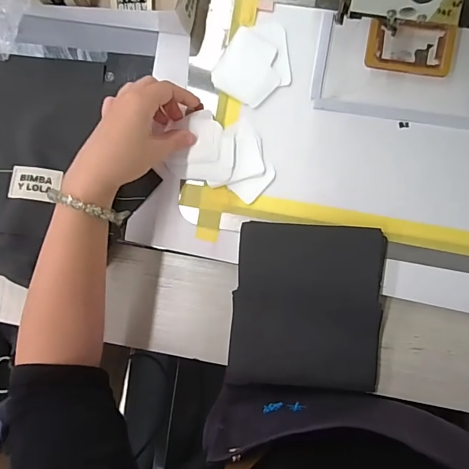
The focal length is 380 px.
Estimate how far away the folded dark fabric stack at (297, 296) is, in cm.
39.2
